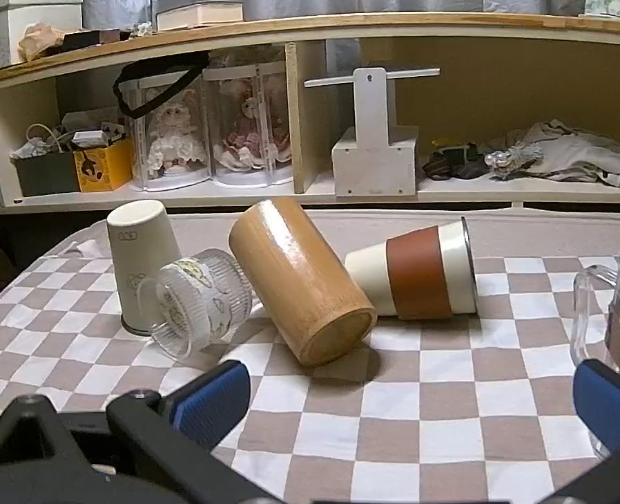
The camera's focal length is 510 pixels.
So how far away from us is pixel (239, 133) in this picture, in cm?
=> 89.0 centimetres.
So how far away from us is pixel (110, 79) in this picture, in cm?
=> 107.6 centimetres.
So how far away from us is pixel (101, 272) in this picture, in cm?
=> 55.2 centimetres.
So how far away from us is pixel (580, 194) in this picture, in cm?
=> 71.5 centimetres.
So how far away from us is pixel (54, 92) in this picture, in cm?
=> 109.0 centimetres.
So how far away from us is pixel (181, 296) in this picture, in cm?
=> 37.6 centimetres.
